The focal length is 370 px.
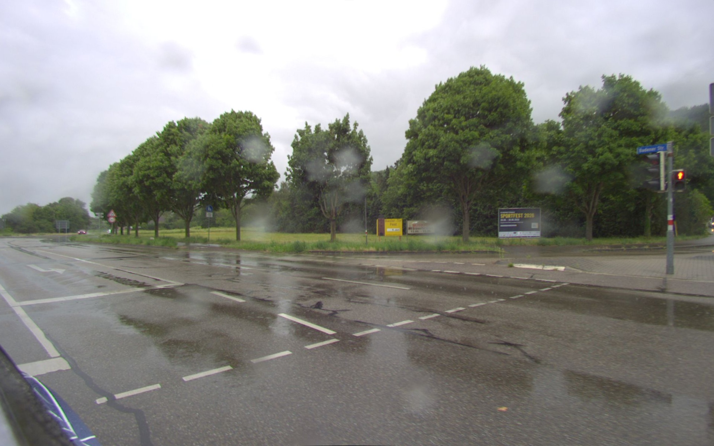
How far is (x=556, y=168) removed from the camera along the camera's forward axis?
2553cm

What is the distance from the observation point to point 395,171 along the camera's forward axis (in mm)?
61371

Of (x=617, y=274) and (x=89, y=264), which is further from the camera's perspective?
(x=89, y=264)

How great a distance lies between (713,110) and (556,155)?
46.1ft

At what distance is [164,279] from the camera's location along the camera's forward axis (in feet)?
34.2

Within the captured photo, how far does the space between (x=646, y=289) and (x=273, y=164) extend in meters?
27.4

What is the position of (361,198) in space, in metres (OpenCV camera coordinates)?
(0.73, -1.68, 27.14)

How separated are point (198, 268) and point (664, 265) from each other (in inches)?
635

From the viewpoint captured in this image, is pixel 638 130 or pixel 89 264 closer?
pixel 89 264

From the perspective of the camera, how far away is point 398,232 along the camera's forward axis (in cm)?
2893

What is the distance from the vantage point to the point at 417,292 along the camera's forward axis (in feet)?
90.1

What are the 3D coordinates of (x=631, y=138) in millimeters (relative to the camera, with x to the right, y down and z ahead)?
(17786, -5150, 23573)

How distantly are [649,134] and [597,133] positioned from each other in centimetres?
282

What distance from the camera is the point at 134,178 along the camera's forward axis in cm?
3614

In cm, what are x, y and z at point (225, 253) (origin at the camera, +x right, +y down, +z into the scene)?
(-798, 196, 2349)

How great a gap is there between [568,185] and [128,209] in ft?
171

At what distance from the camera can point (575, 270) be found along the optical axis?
11.6 metres

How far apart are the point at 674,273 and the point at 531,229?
1745cm

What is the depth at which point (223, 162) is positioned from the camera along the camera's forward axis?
95.3 feet

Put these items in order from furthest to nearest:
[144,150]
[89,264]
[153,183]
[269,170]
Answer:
[144,150] → [153,183] → [269,170] → [89,264]

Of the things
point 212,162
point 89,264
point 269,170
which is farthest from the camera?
point 269,170

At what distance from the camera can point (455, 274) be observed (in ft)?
37.8

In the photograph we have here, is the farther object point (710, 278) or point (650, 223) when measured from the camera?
point (650, 223)
